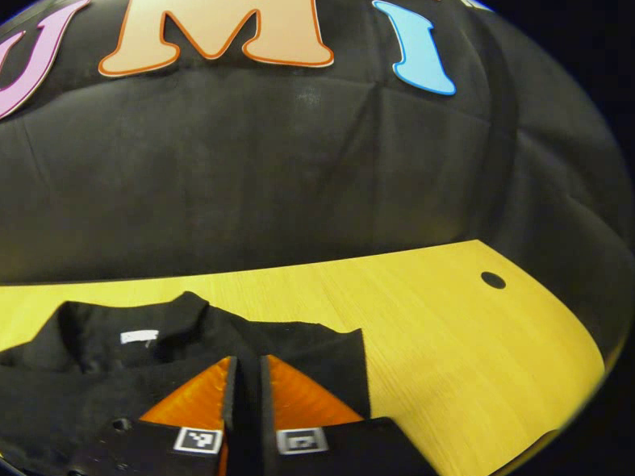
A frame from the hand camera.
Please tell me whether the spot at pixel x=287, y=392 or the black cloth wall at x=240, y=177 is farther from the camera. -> the black cloth wall at x=240, y=177
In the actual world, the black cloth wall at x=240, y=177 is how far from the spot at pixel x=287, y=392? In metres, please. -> 0.31 metres
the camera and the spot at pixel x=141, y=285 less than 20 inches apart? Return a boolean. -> true
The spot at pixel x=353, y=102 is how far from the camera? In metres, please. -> 0.35 metres
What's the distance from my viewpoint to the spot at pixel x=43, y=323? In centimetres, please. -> 15 centimetres
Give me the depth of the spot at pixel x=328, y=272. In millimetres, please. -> 364 millimetres
